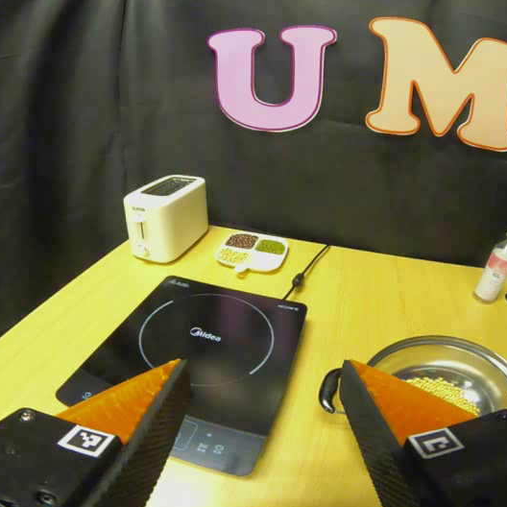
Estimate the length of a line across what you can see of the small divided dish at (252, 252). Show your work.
Real size ≈ 16.4 cm
Edges: (215, 252), (287, 252)
Apparent size = 287 - 215 = 72 px
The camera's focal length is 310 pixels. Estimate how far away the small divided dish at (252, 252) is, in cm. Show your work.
Depth = focal length * real size / apparent size = 310 * 16.4 / 72 = 70.6 cm
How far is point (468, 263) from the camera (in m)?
0.645
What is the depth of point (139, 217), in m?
0.588
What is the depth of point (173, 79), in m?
0.664
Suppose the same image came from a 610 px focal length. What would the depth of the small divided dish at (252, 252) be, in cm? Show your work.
Depth = focal length * real size / apparent size = 610 * 16.4 / 72 = 138.9 cm
